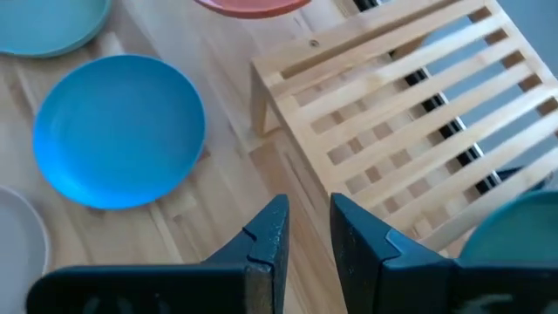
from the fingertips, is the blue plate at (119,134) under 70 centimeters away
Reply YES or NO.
YES
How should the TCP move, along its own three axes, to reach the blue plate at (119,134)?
22.6 centimeters left, then 4.4 centimeters down, then 25.7 centimeters forward
